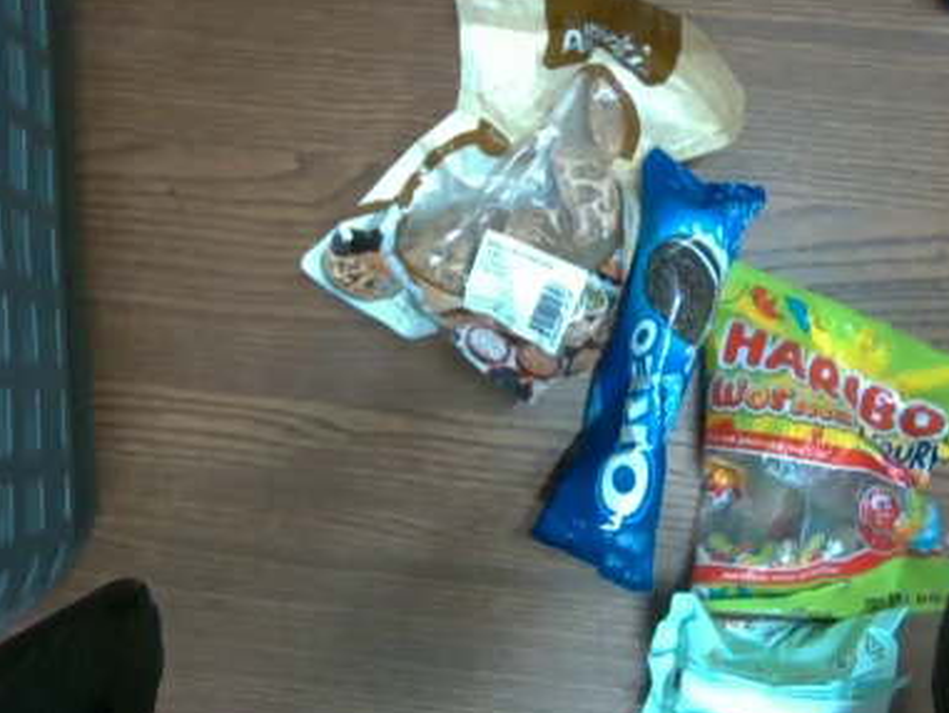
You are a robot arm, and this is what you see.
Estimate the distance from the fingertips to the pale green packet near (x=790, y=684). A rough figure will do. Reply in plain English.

Straight-line range from the fingertips to the pale green packet near (x=790, y=684): 29 cm.

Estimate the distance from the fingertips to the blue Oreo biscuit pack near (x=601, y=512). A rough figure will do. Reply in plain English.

Straight-line range from the fingertips to the blue Oreo biscuit pack near (x=601, y=512): 27 cm.

